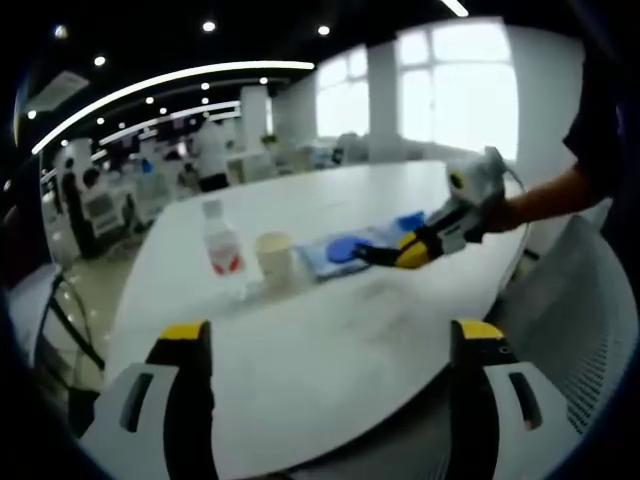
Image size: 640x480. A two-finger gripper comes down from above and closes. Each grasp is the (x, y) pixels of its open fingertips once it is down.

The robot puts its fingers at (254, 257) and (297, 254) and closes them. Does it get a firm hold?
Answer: Yes

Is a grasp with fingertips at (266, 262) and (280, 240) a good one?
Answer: No

